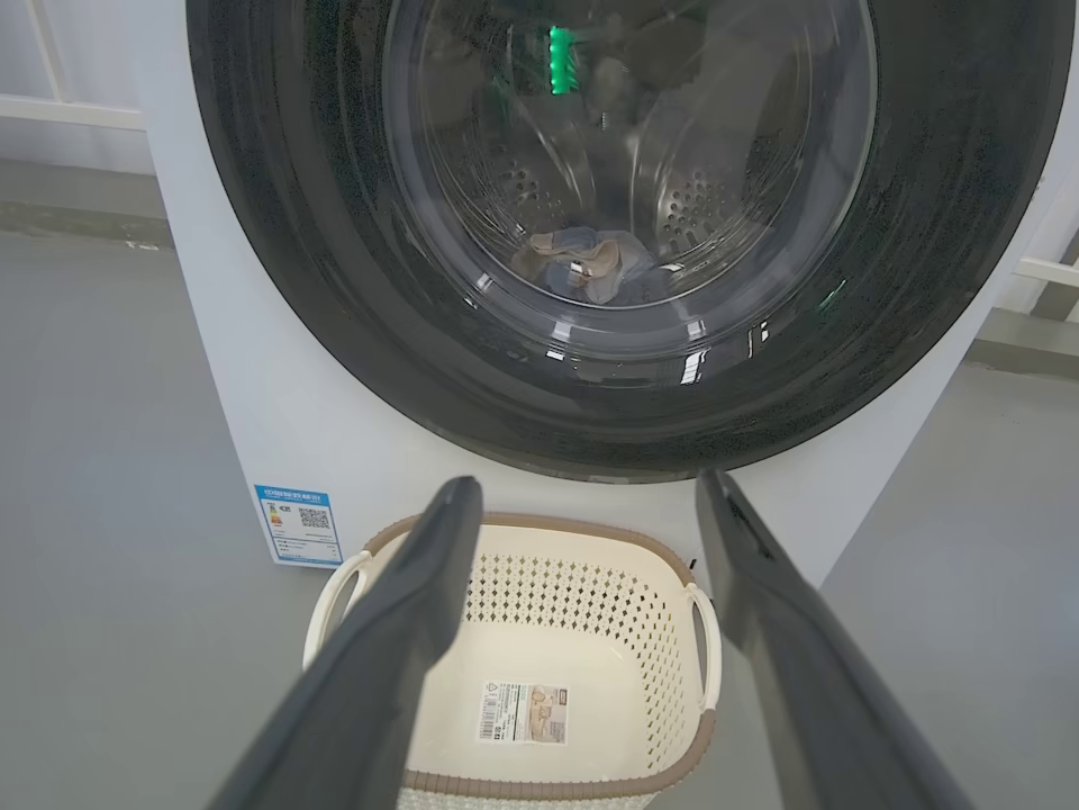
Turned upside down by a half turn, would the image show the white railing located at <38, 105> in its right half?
yes
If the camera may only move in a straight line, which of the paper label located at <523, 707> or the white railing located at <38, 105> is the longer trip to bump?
the white railing
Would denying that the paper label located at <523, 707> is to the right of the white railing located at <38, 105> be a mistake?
yes
